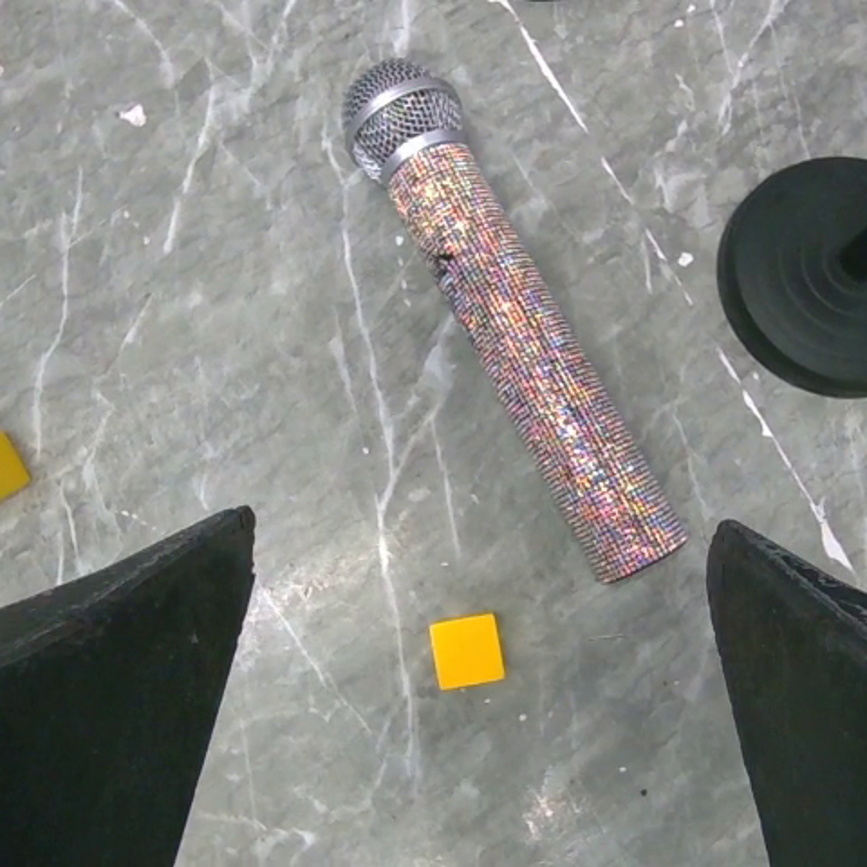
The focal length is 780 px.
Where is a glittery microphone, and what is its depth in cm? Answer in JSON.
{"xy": [524, 353], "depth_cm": 30.0}
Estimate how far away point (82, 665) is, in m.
0.090
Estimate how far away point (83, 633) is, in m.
0.090
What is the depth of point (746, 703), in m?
0.124
